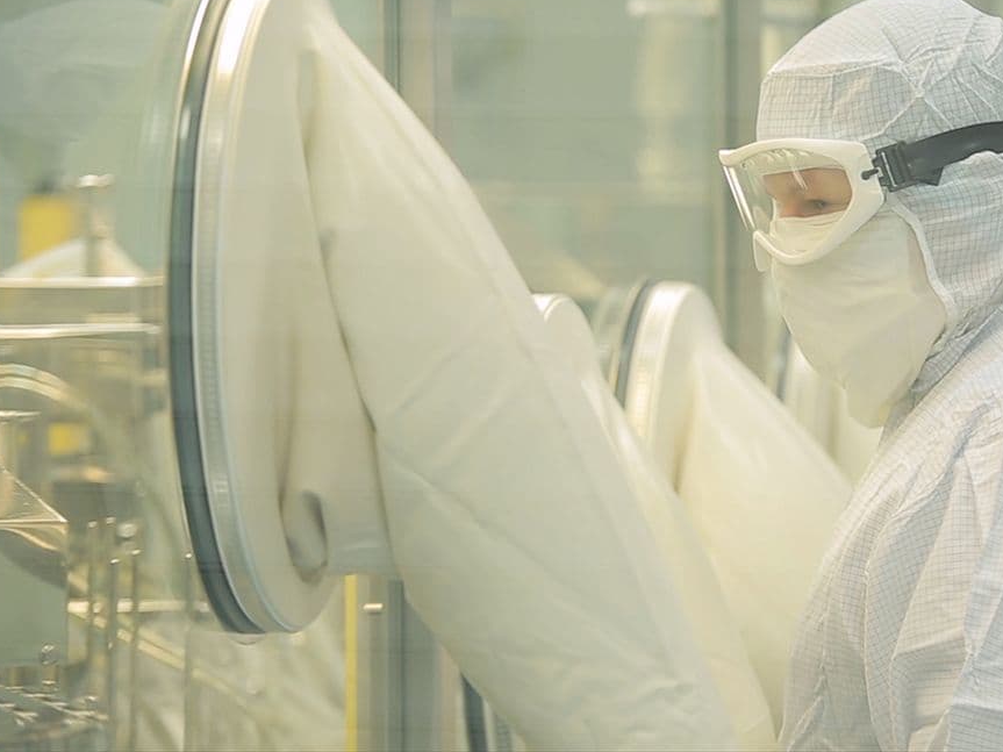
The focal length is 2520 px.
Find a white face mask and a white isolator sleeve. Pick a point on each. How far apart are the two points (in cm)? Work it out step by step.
White face mask: at (861, 310), depth: about 156.8 cm
White isolator sleeve: at (475, 424), depth: about 150.3 cm
Gap across the image: about 24.4 cm
Depth gap = 156.8 - 150.3 = 6.5 cm
Straight-line distance = sqrt(gap across the image^2 + depth gap^2) = sqrt(24.4^2 + 6.5^2) = 25.3 cm
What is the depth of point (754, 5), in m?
1.834
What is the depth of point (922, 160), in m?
1.533
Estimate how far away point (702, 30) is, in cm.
184.0
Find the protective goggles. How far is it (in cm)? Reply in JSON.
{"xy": [846, 181], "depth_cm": 155.7}
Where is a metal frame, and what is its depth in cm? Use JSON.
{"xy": [184, 301], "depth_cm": 146.7}
